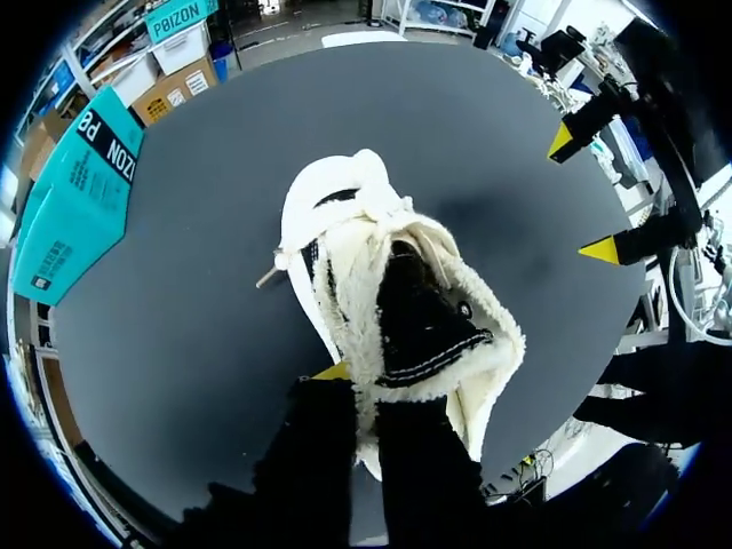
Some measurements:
<question>Tell me how far into the scene point column 565, row 363 sits, measured from the camera.</question>
<answer>19.0 centimeters</answer>
<question>What's nearer the camera in this picture, point column 238, row 436 or point column 452, row 165?</question>
<answer>Point column 238, row 436</answer>
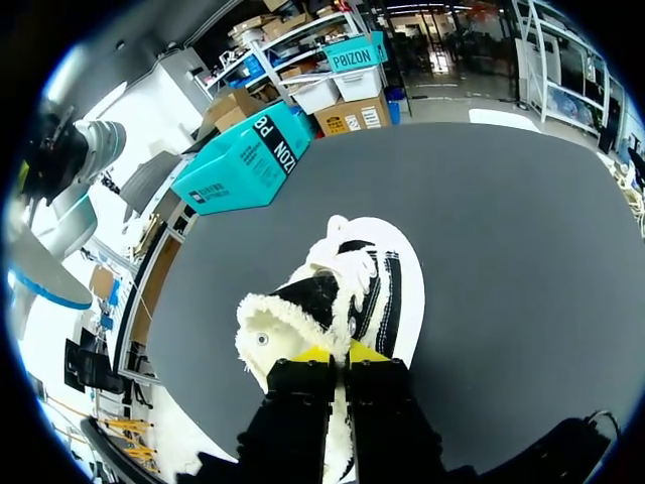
<question>Tell me how far into the scene the box at column 246, row 155 sits, measured from the camera.</question>
<answer>34.2 centimeters</answer>
<question>What's nearer the camera in this picture, point column 237, row 129 or point column 224, row 343?</question>
<answer>Point column 224, row 343</answer>
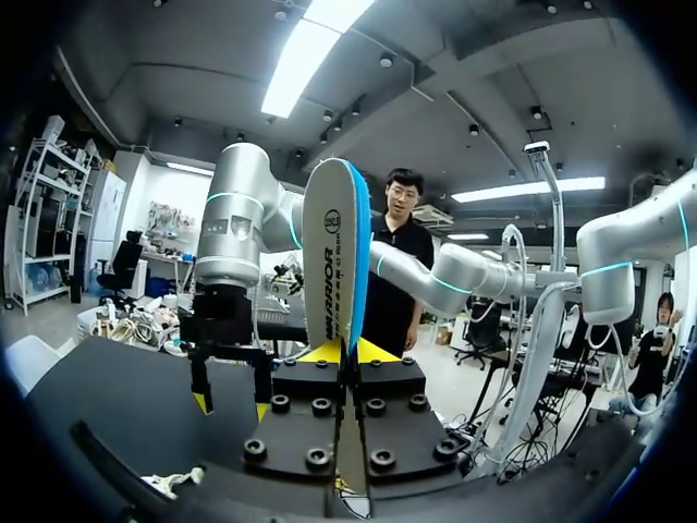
<question>Tell me how far into the scene the insole at column 332, row 263 sits, measured from the camera.</question>
<answer>11.3 centimeters</answer>
<question>What's nearer the camera in this picture, point column 236, row 171 or point column 505, row 199?</question>
<answer>Point column 236, row 171</answer>
